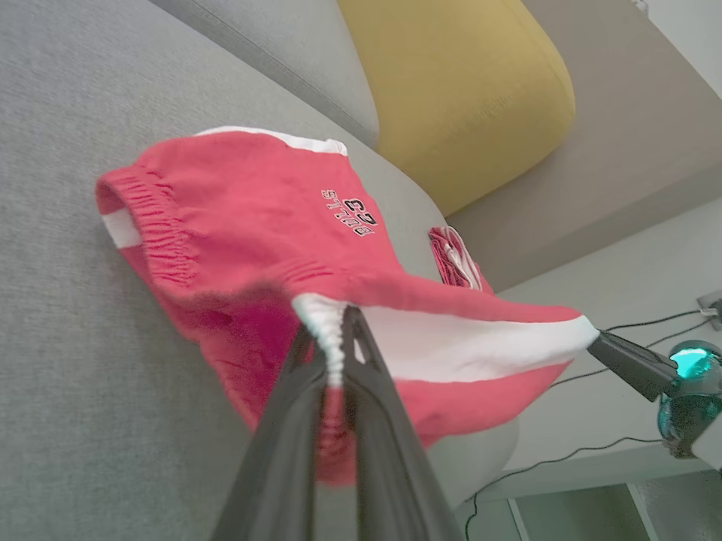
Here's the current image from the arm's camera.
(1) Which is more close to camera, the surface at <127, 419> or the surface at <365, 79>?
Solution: the surface at <127, 419>
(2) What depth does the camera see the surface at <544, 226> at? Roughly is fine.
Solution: 0.93 m
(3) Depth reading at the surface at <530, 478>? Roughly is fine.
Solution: 0.97 m
